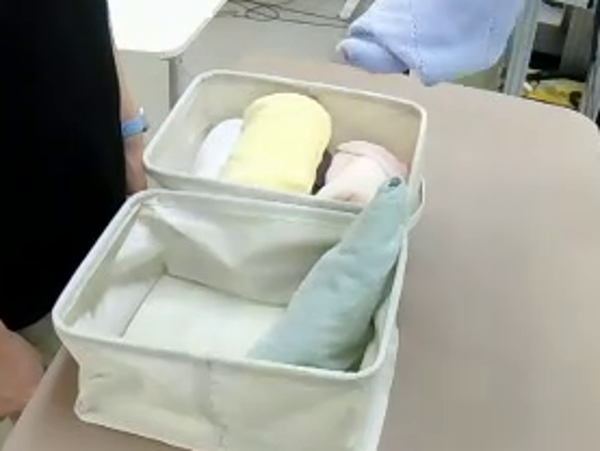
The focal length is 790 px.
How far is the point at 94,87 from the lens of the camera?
82.7 centimetres

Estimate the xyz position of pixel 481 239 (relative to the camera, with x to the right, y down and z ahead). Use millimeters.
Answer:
(224, 14, 952)

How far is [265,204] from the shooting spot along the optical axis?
76.8 centimetres

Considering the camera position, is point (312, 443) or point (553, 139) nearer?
point (312, 443)

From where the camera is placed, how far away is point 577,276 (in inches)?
35.89

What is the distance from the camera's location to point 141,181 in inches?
38.86

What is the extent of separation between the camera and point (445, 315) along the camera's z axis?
0.842 meters

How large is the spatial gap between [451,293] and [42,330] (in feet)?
1.609

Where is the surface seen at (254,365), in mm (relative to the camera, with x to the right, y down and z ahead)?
(-35, 106, 590)

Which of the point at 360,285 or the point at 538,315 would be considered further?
the point at 538,315

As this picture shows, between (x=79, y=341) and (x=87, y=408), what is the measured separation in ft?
0.314

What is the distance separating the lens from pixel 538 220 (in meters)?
0.998

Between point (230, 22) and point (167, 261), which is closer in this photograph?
point (167, 261)

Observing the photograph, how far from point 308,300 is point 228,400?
0.379 feet

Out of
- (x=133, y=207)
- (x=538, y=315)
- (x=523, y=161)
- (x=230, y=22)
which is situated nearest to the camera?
(x=133, y=207)

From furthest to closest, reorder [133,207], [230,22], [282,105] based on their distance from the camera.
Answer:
[230,22]
[282,105]
[133,207]

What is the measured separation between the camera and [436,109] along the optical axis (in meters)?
1.205

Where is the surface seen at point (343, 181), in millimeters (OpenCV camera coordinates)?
(45, -47, 824)

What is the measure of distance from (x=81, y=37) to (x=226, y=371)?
394 mm

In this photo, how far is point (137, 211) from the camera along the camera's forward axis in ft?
2.578

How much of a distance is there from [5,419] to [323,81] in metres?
0.720

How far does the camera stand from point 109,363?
63.7cm

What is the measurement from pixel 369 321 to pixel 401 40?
0.247 meters
